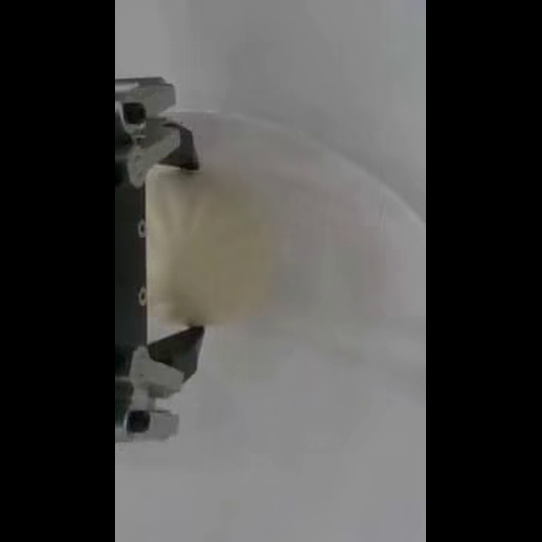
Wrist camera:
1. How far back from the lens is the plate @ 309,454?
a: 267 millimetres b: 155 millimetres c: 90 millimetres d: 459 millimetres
a: 267 millimetres
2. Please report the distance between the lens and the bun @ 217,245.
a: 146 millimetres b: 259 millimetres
b: 259 millimetres
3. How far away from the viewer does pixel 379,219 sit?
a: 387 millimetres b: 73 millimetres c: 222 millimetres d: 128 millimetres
c: 222 millimetres
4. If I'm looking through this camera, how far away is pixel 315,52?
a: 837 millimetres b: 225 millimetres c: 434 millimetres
b: 225 millimetres
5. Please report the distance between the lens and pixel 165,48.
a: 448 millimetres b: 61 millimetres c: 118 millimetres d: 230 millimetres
d: 230 millimetres
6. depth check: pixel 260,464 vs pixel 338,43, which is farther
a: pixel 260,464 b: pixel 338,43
a: pixel 260,464
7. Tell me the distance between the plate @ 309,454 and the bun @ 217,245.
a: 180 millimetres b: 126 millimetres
b: 126 millimetres
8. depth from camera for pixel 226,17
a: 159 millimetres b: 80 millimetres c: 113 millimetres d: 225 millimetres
d: 225 millimetres
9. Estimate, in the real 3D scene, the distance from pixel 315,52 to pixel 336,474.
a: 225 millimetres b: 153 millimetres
a: 225 millimetres
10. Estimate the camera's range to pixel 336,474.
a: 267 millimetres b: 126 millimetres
a: 267 millimetres
